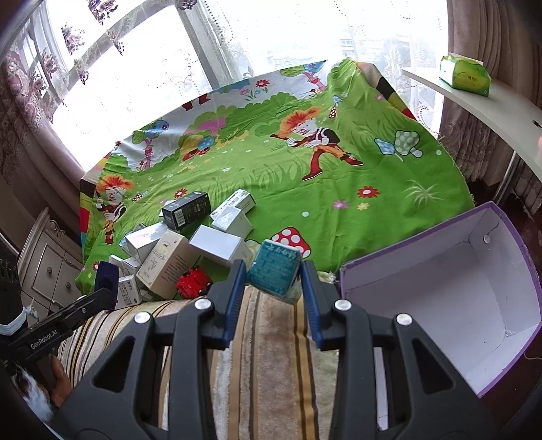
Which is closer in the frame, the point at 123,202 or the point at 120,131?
the point at 123,202

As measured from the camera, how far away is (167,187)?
19.86 inches

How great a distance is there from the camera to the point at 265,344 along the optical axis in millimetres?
143

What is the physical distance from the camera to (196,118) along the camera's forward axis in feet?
1.999

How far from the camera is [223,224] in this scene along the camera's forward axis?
286 mm

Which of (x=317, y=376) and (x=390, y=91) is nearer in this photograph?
(x=317, y=376)

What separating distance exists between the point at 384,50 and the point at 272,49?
15.39 inches

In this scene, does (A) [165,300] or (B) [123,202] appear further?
(B) [123,202]

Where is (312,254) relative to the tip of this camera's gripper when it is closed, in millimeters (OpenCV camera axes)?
(48, 21, 139)

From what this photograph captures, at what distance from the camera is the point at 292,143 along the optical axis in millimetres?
462

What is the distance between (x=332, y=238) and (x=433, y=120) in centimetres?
93.2

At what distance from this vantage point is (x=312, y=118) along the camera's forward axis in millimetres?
488

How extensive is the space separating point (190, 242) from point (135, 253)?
0.104 metres

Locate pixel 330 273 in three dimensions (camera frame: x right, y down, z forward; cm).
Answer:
(6.9, 7.8, 24.4)

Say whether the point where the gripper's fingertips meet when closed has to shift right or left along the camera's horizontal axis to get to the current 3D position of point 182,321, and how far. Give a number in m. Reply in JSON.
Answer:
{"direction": "left", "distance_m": 0.035}

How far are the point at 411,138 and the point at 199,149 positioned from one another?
556 mm

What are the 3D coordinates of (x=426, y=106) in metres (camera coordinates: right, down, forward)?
(0.697, -0.473, 0.673)

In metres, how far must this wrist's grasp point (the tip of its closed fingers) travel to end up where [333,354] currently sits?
0.104

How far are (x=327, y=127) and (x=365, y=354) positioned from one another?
47.8cm

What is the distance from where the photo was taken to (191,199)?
344 mm

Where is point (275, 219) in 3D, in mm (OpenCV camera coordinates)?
(2, 14, 326)

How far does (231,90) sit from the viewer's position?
59.7 centimetres

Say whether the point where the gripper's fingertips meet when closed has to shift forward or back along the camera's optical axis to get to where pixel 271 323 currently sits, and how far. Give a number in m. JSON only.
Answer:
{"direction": "forward", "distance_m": 0.031}

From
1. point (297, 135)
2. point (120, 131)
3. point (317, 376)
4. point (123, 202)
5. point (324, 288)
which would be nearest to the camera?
point (324, 288)

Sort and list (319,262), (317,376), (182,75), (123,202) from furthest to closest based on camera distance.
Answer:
(182,75) → (123,202) → (319,262) → (317,376)

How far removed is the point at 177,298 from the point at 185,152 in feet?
1.523

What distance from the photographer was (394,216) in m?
0.260
